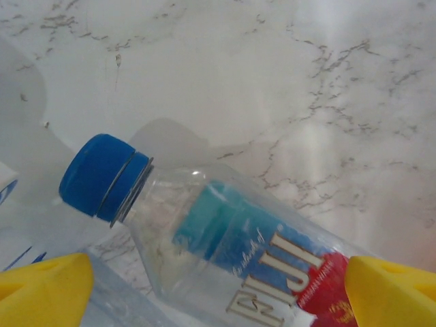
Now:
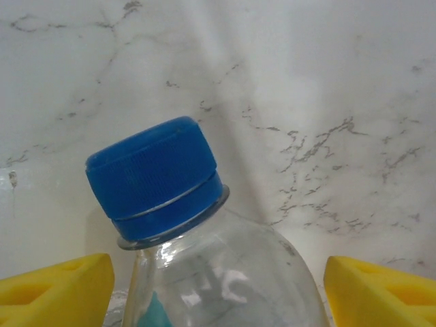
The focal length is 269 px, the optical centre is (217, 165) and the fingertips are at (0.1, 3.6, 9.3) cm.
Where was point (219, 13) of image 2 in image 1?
out of view
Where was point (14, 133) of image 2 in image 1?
[123, 25]
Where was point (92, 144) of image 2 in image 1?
[177, 40]
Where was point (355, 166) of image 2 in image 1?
[369, 80]
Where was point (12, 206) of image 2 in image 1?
[115, 82]
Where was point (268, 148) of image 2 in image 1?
[303, 57]
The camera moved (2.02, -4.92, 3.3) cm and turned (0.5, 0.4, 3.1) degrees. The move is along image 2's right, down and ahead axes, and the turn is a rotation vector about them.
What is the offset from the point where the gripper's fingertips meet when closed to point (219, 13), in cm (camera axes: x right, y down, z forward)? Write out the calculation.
In image 1: out of view, so can't triangulate
Estimated depth: about 9.2 cm
Right of the camera = (x - centre x) * depth / focal length = (219 - 217) * 9.2 / 269 = 0.1 cm
Down from the camera = (y - centre y) * depth / focal length = (13 - 165) * 9.2 / 269 = -5.2 cm
From the fingertips = (right, down, depth) - fingertips = (0.1, -5.2, 9.2) - (0.1, 3.6, 9.3) = (0.0, -8.8, -0.1) cm
Would the fingertips close on that exact spot? no
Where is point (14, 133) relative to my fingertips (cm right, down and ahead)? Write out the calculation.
In image 1: (123, 25)
Lens distortion: small
Without the rotation = (123, 25) rotated by (-0.5, -0.4, -3.1) degrees = (114, 33)
Shift in x = 114 - 14 = 100 px
Pixels from centre = 114 - 217 = -103 px
Depth = (focal length * move right - pixels from centre * move ahead) / shift = (269 * 2.02 - (-103) * 3.3) / 100 = (543.38 - (-339.9)) / 100 = 883.28 / 100 = 8.8 cm
Right of the camera = (x - centre x) * depth / focal length = (14 - 217) * 8.8 / 269 = -6.6 cm
Down from the camera = (y - centre y) * depth / focal length = (133 - 165) * 8.8 / 269 = -1.0 cm
From the fingertips = (right, down, depth) - fingertips = (-6.6, -1.0, 8.8) - (0.1, 3.6, 9.3) = (-6.7, -4.6, -0.5) cm
Would the fingertips close on that exact spot? no
